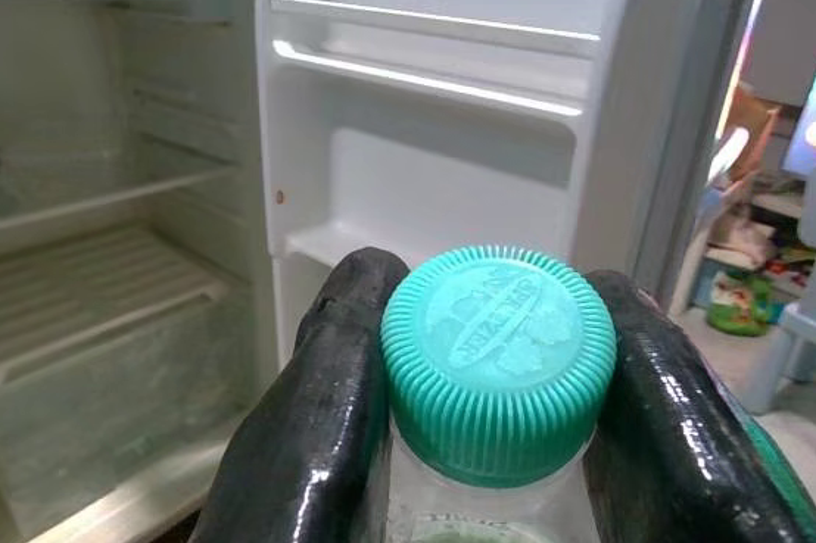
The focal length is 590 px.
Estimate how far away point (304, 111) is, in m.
0.589
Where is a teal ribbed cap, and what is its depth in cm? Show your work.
Pixel: (500, 340)
Endpoints: (498, 246), (498, 486)
Span in the image = 486 - 246 = 240 px
Real span ≈ 3.2 cm
Distance from the camera = focal length * real span / span in the image = 590 * 3.2 / 240 = 7.9 cm
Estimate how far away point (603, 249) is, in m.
0.418
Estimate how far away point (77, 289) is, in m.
0.750
